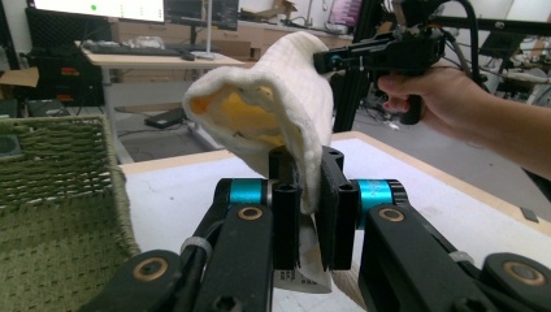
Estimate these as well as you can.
How far is the spot at pixel (256, 20) from me, looking through this camera?
(A) 6621 millimetres
(B) 3133 millimetres

B

What distance separates the spot at pixel (74, 189) from the camera?
(A) 1346 millimetres
(B) 882 millimetres
(C) 379 millimetres
(D) 578 millimetres

C

Please report the distance between the lens and the spot at pixel (377, 143).
(A) 776 millimetres
(B) 371 millimetres
(C) 177 millimetres

A

Need the closer of the spot at pixel (112, 271) and the spot at pixel (195, 141) to the camera.
(A) the spot at pixel (195, 141)
(B) the spot at pixel (112, 271)

B

Looking at this photo, what's the depth of the spot at pixel (85, 241)?
(A) 321 millimetres
(B) 2907 millimetres
(C) 669 millimetres
(D) 1395 millimetres

A

Could you tell me how far apart the spot at pixel (377, 143) and the spot at pixel (112, 271) really are?
(A) 679 millimetres
(B) 353 millimetres
(C) 183 millimetres
(D) 95 millimetres

A

I'd like the distance from the camera to the spot at pixel (53, 195).
(A) 370 millimetres
(B) 257 millimetres
(C) 531 millimetres
(D) 179 millimetres

A

